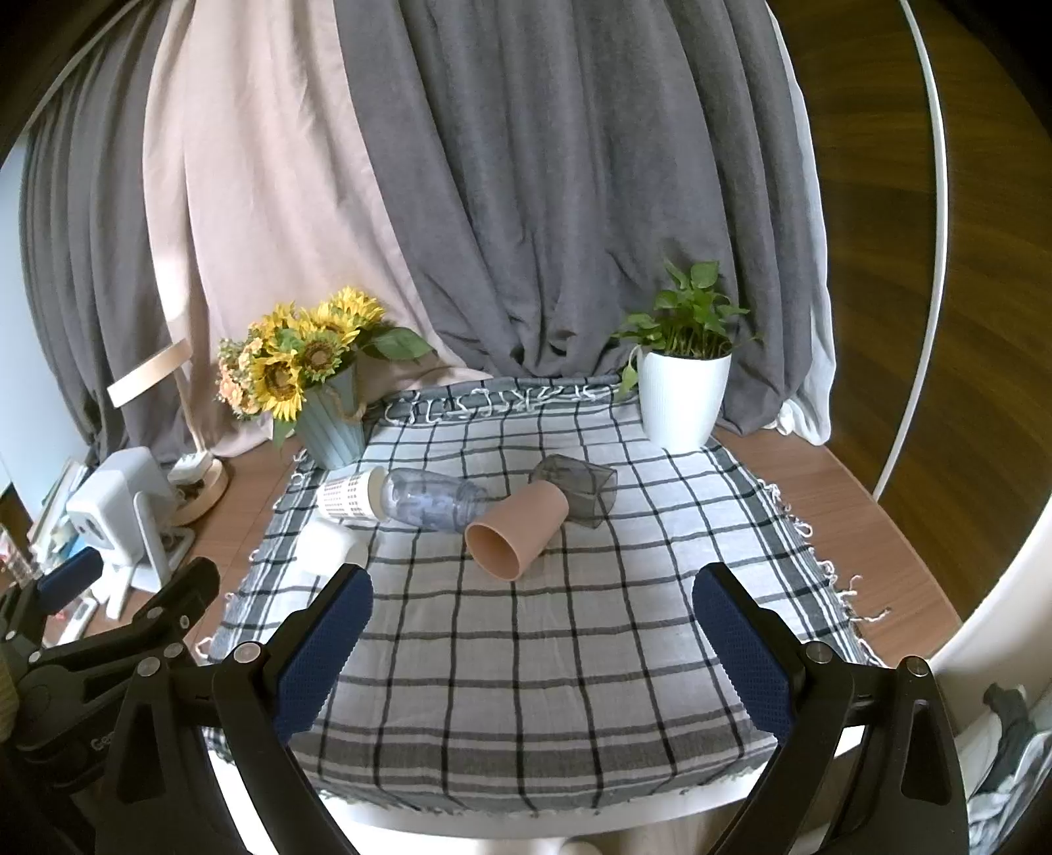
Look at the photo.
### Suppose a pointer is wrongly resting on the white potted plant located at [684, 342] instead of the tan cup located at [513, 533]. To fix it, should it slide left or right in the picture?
left

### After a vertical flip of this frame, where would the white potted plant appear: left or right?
right

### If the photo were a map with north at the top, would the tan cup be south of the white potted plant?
yes

